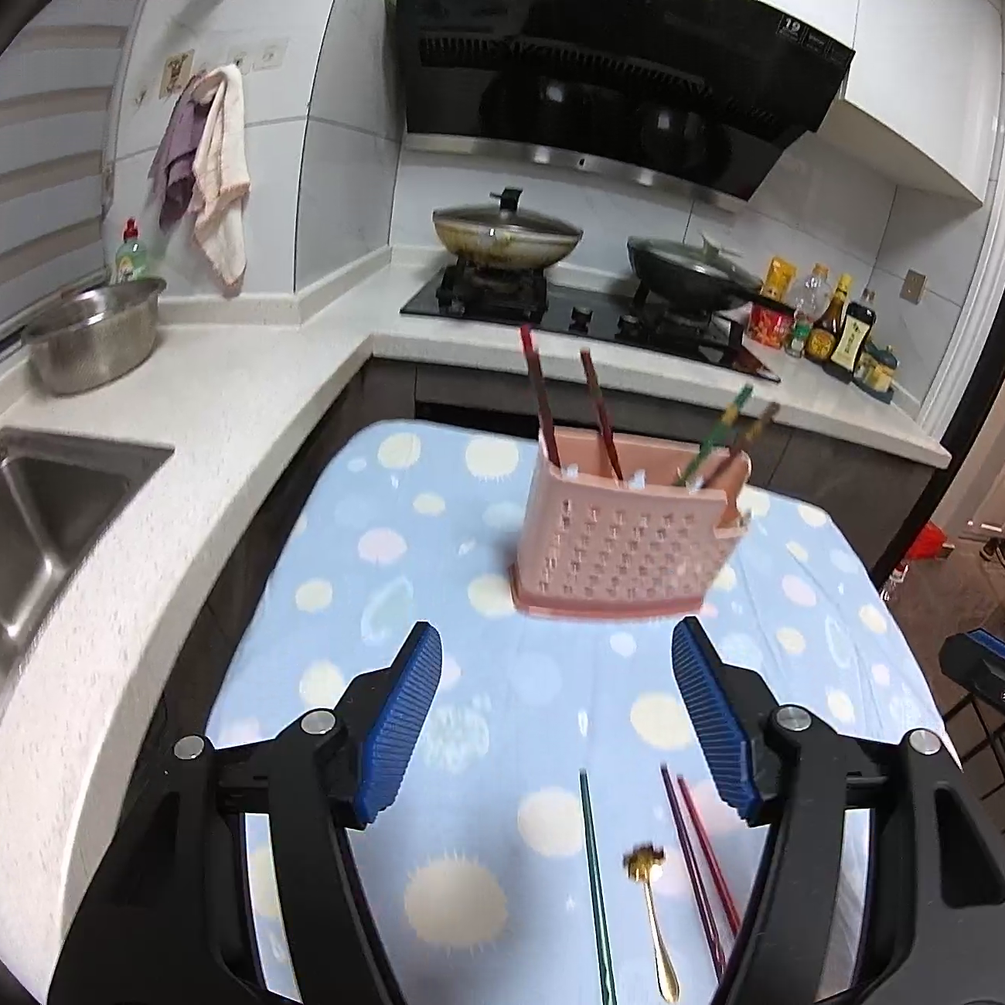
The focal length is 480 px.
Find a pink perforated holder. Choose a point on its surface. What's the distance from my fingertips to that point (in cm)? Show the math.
Where the fingertips would meet: pixel (553, 625), depth: about 13.1 cm
Pink perforated holder: pixel (601, 546), depth: about 35.2 cm
Ahead = object depth - fingertip depth = 35.2 - 13.1 = 22.1 cm
Right of the fingertips: about 3.6 cm
Down from the fingertips: about -0.2 cm
Straight-line distance = sqrt(ahead^2 + right^2 + down^2) = sqrt(22.1^2 + 3.6^2 + (-0.2)^2) = 22.4 cm
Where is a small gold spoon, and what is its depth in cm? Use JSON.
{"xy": [645, 863], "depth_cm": 23.1}
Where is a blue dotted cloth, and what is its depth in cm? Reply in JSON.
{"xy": [473, 870], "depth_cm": 21.9}
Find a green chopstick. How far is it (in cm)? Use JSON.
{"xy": [589, 829], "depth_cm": 25.5}
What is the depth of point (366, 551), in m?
0.402
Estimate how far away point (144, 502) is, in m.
0.305
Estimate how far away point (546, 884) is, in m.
0.220
